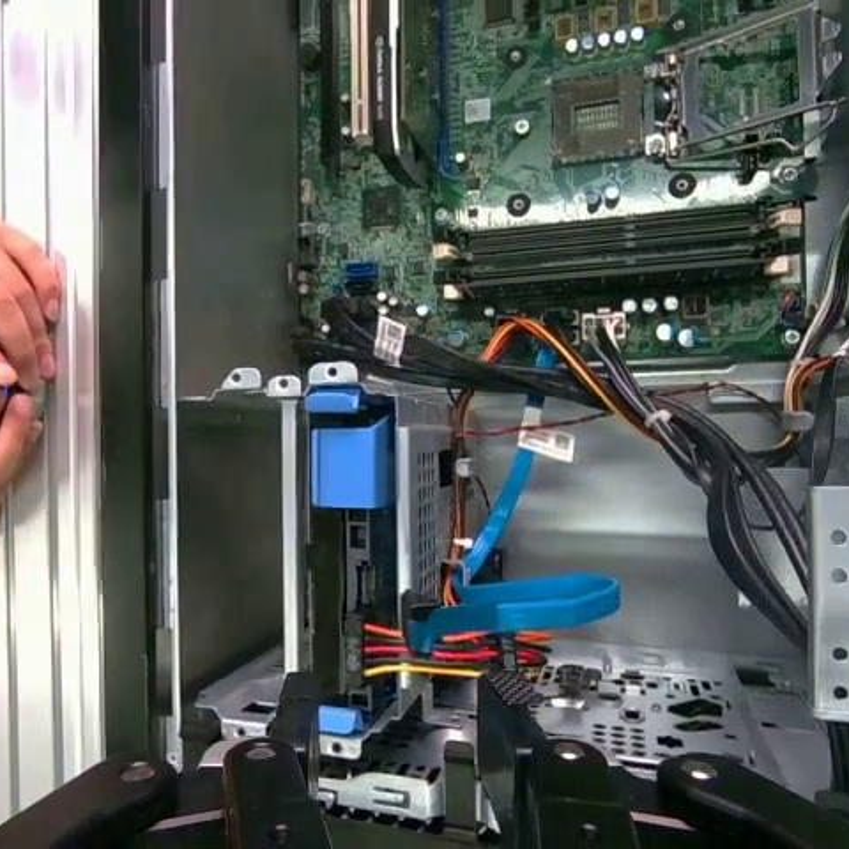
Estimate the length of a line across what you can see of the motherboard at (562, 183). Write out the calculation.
True span: about 24.7 cm
Edges: (301, 183), (812, 183)
Span in the image = 812 - 301 = 511 px
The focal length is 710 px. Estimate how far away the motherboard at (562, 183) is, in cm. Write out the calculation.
Depth = focal length * true span / span in the image = 710 * 24.7 / 511 = 34.3 cm
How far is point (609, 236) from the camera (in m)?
0.327
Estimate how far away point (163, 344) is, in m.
0.244
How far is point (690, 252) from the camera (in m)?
0.315
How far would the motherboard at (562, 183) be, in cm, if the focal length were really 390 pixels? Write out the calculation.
Depth = focal length * true span / span in the image = 390 * 24.7 / 511 = 18.9 cm
